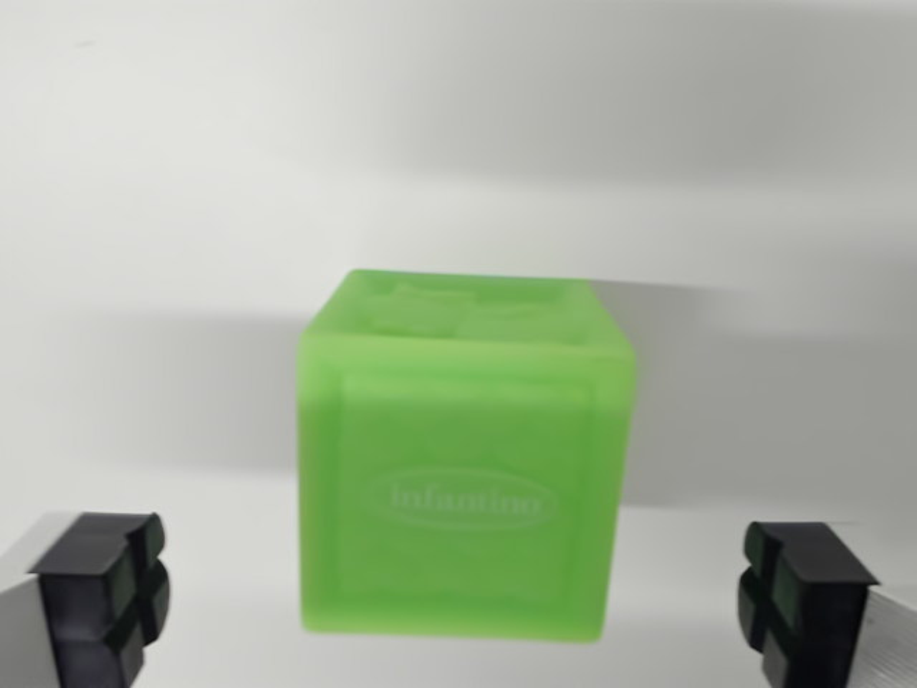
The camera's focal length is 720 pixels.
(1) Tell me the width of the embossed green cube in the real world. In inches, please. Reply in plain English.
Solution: The physical width of the embossed green cube comes out to 2.0 inches.
